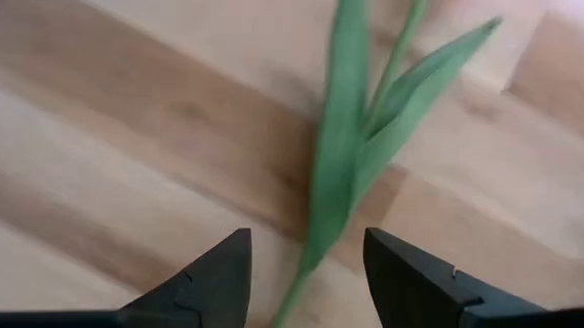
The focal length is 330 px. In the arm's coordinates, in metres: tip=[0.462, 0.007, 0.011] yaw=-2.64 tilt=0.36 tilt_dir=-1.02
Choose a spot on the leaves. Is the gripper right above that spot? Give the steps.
Leaves: at (358, 144)
Where the gripper would land: (311, 236)
Error right in the image ≈ 0.016 m
Error up in the image ≈ 0.032 m
Image right, in the arm's axes = (cos(yaw), sin(yaw)) = (cos(-2.64), sin(-2.64)) = (-0.877, -0.481)
Image up, in the arm's axes = (-sin(yaw), cos(yaw)) = (0.481, -0.877)
Move = error right × image right + error up × image up = 0.016 × (-0.877, -0.481) + 0.032 × (0.481, -0.877) = (0.001, -0.036) m
New position = tip + move = (0.462, 0.007) + (0.001, -0.036) = (0.463, -0.029) m
Distance to move = √(0.001² + (-0.036)²) = 0.036 m
Lined up (within 0.02 m)? 0.036 ≥ 0.02, so no
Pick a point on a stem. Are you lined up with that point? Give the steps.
Stem: at (290, 292)
Where the gripper would land: (311, 236)
Error right in the image ≈ -0.008 m
Error up in the image ≈ -0.022 m
Image right, in the arm's axes = (cos(yaw), sin(yaw)) = (cos(-2.64), sin(-2.64)) = (-0.877, -0.481)
Image up, in the arm's axes = (-sin(yaw), cos(yaw)) = (0.481, -0.877)
Move = error right × image right + error up × image up = -0.008 × (-0.877, -0.481) + (-0.022) × (0.481, -0.877) = (-0.004, 0.023) m
New position = tip + move = (0.462, 0.007) + (-0.004, 0.023) = (0.458, 0.030) m
Distance to move = √((-0.004)² + 0.023²) = 0.023 m
Lined up (within 0.02 m)? 0.023 ≥ 0.02, so no
